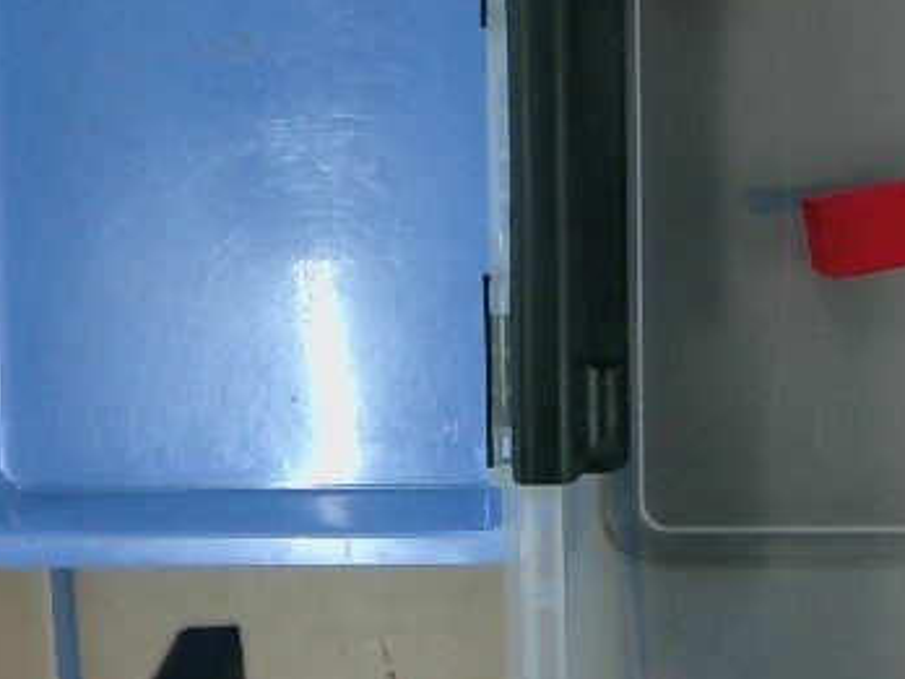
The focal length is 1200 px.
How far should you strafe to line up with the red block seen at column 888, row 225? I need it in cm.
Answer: 12.5 centimeters right, more or less.
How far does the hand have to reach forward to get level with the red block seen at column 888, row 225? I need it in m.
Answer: Estimated 0.300 meters.
